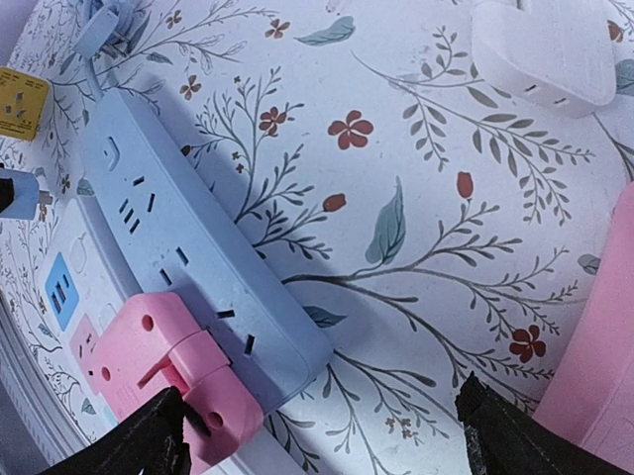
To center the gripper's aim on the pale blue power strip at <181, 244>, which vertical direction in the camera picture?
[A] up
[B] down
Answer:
A
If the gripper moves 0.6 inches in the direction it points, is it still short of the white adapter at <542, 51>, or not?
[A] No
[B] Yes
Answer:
B
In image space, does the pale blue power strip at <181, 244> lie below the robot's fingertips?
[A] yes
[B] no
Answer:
B
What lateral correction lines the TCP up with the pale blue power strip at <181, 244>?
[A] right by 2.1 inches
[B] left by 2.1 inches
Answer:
B
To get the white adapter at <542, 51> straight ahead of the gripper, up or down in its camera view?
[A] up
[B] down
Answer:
A
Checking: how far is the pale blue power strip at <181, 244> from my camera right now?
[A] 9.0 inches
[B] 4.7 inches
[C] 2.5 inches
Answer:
B
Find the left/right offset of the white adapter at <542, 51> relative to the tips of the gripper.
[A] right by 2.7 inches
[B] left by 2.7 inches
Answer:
A
